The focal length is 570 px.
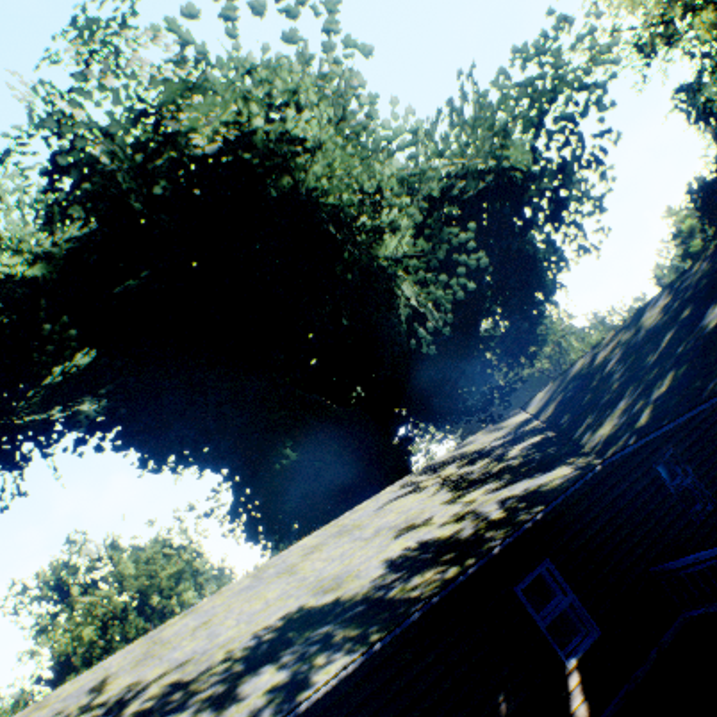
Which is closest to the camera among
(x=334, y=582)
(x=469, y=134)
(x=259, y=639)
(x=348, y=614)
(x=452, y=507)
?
(x=348, y=614)

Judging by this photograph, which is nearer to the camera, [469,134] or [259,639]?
[259,639]

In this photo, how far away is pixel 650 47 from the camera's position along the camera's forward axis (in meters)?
30.7

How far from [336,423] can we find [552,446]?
13.3 metres

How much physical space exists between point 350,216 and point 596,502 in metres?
10.9

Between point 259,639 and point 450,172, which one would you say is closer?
point 259,639

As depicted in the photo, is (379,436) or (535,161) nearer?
(535,161)

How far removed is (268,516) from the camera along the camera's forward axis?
2855 cm

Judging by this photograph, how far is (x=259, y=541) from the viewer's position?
28746 millimetres

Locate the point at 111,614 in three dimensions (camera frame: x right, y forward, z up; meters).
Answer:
(-19.54, 44.72, -20.48)

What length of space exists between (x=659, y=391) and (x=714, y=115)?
3411 inches

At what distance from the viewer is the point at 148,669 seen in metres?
9.54

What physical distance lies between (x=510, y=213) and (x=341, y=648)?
2093 cm

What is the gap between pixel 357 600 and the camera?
27.8 ft

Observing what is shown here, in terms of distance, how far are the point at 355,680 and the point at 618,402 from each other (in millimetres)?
7350

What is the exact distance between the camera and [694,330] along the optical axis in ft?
33.7

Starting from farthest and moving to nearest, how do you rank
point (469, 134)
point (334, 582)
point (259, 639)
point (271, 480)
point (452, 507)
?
point (271, 480)
point (469, 134)
point (452, 507)
point (334, 582)
point (259, 639)

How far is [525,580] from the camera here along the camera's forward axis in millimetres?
9491

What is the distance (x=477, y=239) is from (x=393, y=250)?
7.54 metres

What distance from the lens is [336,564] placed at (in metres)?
10.7

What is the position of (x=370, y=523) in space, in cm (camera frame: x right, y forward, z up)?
(28, 1261, -378)

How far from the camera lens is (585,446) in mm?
11018

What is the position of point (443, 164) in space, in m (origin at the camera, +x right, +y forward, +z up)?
(3.32, 22.74, 7.25)
